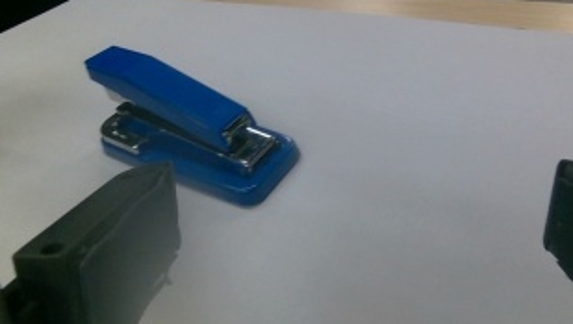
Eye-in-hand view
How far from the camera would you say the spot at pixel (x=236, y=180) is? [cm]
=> 21.3
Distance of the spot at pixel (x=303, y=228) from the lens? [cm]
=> 19.5
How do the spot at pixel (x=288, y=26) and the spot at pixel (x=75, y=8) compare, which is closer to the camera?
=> spot at pixel (x=288, y=26)
